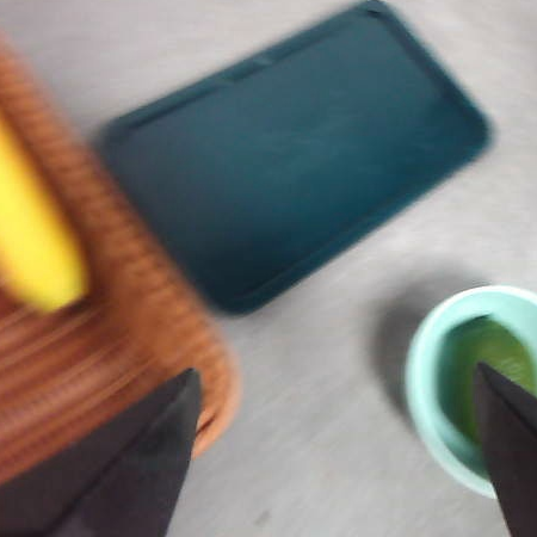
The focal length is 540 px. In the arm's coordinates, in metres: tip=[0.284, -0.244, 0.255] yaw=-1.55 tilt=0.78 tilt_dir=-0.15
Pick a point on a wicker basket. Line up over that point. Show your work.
Wicker basket: pixel (36, 378)
Spot straight below the gripper: (279, 450)
Offset right in the image: about -0.140 m
Offset up in the image: about 0.037 m
Image right, in the arm's axes = (cos(yaw), sin(yaw)) = (cos(-1.55), sin(-1.55)) = (0.021, -1.000)
Image up, in the arm's axes = (-sin(yaw), cos(yaw)) = (1.000, 0.021)
Move = offset right * image right + offset up * image up = -0.140 * (0.021, -1.000) + 0.037 * (1.000, 0.021) = (0.034, 0.141) m
Goal = tip + move = (0.284, -0.244) + (0.034, 0.141) = (0.318, -0.103) m
Length of the move = sqrt(0.034^2 + 0.141^2) = 0.145 m
Lined up already (within 0.02 m)? 0.145 >= 0.02, so no
